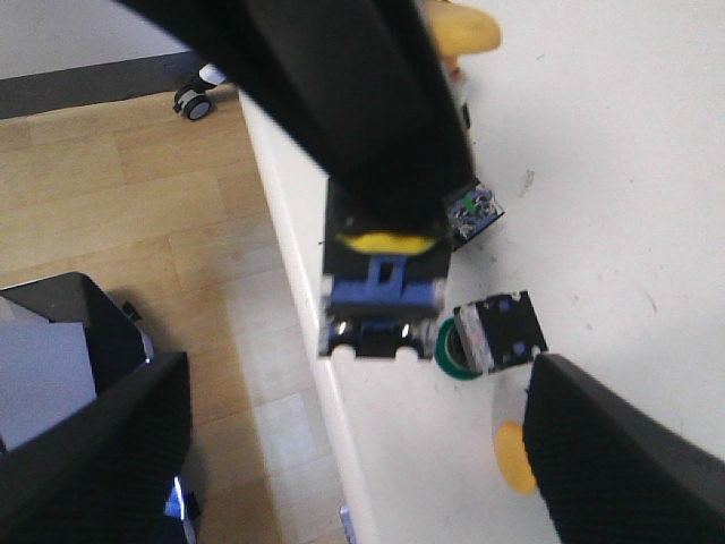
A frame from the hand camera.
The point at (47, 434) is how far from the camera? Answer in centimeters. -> 8.1 centimeters
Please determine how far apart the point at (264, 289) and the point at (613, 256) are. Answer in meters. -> 0.801 meters
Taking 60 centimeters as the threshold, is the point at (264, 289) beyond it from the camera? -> Yes
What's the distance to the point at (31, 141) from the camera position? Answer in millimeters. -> 1115 millimeters
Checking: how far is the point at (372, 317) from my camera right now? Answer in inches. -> 5.3 inches
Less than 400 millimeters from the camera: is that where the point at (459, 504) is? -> Yes
